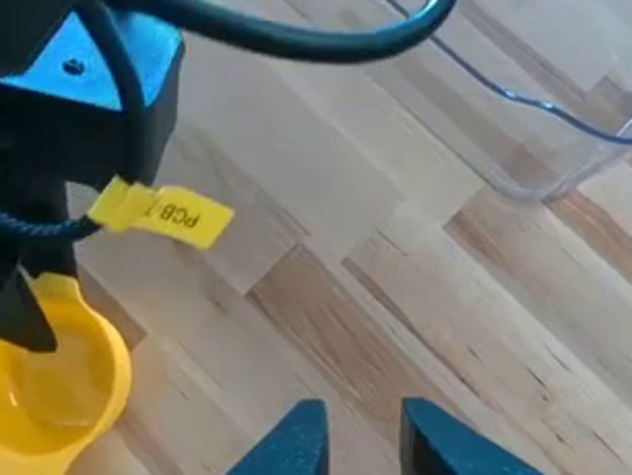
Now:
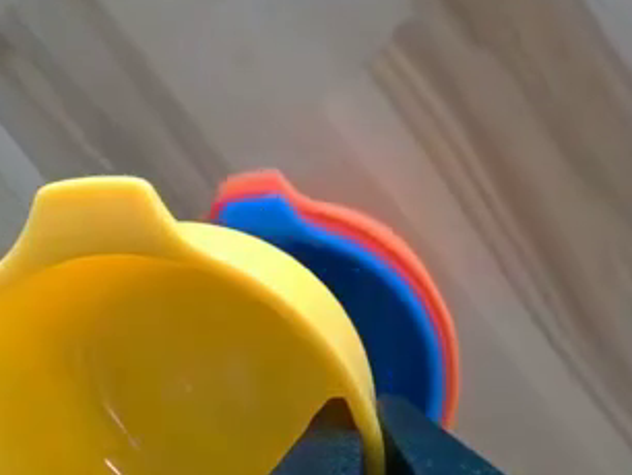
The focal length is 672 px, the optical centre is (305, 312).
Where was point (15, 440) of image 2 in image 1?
out of view
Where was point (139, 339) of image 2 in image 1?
out of view
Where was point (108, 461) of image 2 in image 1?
out of view
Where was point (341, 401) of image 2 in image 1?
on the gripper
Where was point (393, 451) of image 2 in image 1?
on the gripper
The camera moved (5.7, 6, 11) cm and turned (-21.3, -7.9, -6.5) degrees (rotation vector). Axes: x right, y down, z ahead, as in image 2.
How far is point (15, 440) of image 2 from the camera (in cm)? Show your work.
Match in image 1: out of view, so can't triangulate
Depth by eye ≈ 11.6 cm
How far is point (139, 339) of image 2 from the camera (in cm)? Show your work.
Match in image 1: out of view, so can't triangulate
Depth by eye ≈ 12.5 cm
